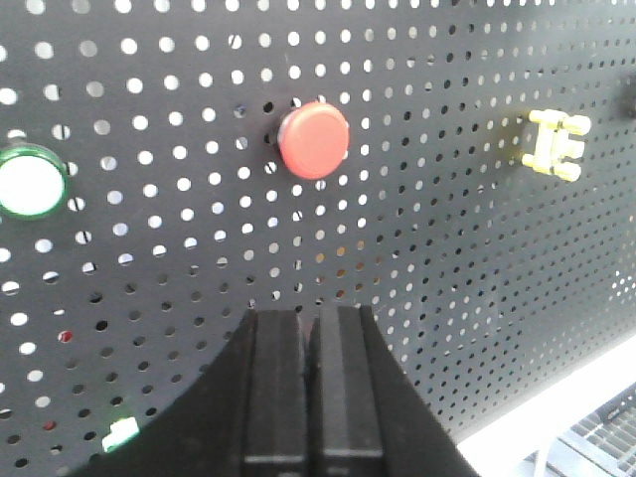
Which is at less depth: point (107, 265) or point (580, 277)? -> point (107, 265)
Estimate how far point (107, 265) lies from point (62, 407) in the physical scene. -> about 7.9 cm
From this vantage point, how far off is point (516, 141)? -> about 36.6 cm
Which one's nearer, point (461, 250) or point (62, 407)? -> point (62, 407)
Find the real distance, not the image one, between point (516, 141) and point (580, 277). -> about 21.7 cm
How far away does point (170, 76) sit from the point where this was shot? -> about 22.3 cm
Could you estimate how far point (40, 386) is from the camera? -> about 24.0 cm
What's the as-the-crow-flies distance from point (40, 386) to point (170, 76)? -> about 16.2 cm
